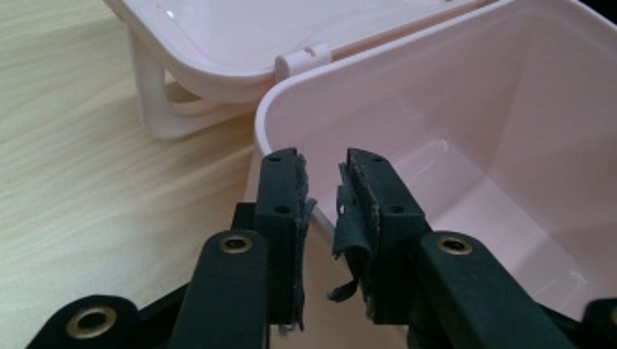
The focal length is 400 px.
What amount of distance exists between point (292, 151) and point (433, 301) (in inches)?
2.09

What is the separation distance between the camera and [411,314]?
8.1 cm

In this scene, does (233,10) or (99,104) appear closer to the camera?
(233,10)

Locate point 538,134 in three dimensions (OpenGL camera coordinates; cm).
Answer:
(14.8, 2.6, -26.7)

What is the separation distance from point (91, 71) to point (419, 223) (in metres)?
0.274

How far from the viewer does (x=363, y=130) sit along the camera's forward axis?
0.211 meters

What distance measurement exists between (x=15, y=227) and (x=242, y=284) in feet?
0.665

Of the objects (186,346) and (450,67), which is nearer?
(186,346)

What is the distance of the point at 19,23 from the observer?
0.282 meters

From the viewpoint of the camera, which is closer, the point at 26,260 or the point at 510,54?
the point at 26,260

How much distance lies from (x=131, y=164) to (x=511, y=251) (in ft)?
0.842

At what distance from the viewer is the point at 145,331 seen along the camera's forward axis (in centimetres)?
6.4

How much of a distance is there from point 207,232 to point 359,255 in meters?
0.163

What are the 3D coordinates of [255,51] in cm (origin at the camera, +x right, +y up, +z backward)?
(-2.6, 6.0, -19.3)

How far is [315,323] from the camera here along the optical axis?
0.141m

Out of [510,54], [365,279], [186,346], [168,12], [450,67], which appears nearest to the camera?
[186,346]

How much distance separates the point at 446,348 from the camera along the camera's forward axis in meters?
0.072

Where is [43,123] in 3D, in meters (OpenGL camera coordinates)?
(-0.166, 0.032, -0.243)

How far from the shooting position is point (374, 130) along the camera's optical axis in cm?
22.1

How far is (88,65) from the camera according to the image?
0.907ft

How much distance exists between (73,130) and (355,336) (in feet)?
0.727

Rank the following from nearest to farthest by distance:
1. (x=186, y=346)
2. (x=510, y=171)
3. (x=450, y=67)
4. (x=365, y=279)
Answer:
1. (x=186, y=346)
2. (x=365, y=279)
3. (x=450, y=67)
4. (x=510, y=171)

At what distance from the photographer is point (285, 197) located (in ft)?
0.282
